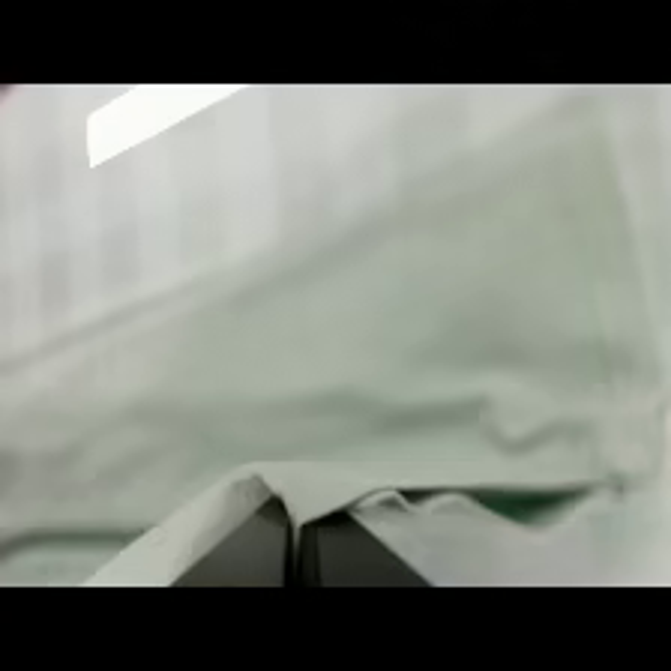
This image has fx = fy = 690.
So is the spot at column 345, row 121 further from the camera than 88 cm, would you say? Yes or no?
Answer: No
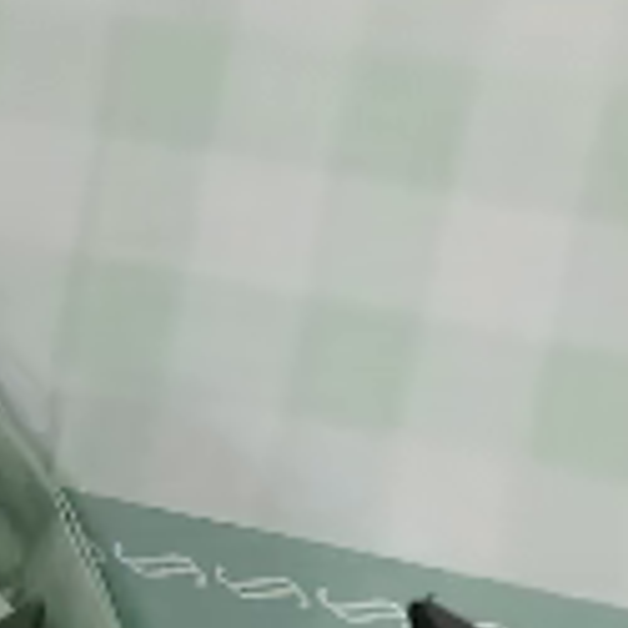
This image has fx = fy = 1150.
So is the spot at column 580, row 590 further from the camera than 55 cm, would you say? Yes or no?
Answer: No
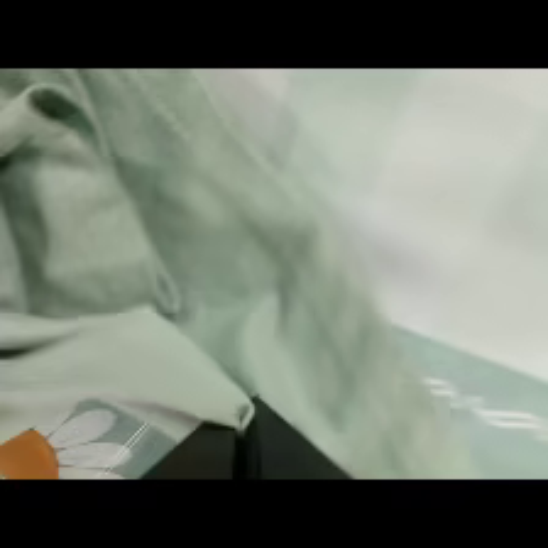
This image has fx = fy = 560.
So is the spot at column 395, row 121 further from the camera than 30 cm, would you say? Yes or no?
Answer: No
